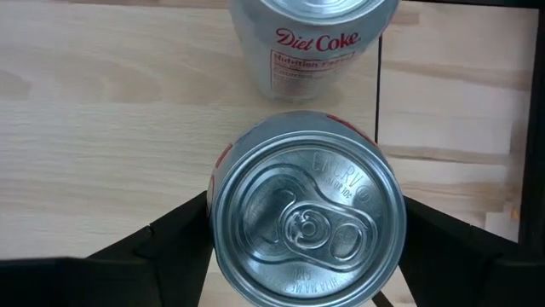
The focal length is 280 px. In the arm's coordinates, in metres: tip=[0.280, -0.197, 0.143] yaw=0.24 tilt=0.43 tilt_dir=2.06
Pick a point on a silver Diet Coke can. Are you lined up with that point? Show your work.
Silver Diet Coke can: pixel (307, 212)
Where the gripper would land: (300, 204)
Gap right in the image ≈ 0.002 m
Gap up in the image ≈ 0.000 m
Image right, in the arm's axes = (cos(yaw), sin(yaw)) = (cos(0.24), sin(0.24)) = (0.971, 0.238)
Image up, in the arm's axes = (-sin(yaw), cos(yaw)) = (-0.238, 0.971)
Move = gap right · image right + gap up · image up = 0.002 · (0.971, 0.238) + 0.000 · (-0.238, 0.971) = (0.002, 0.000) m
Target = tip + move = (0.280, -0.197) + (0.002, 0.000) = (0.282, -0.197) m
Distance to move = √(0.002² + 0.000²) = 0.002 m
Lined up (within 0.02 m)? 0.002 < 0.02, so yes
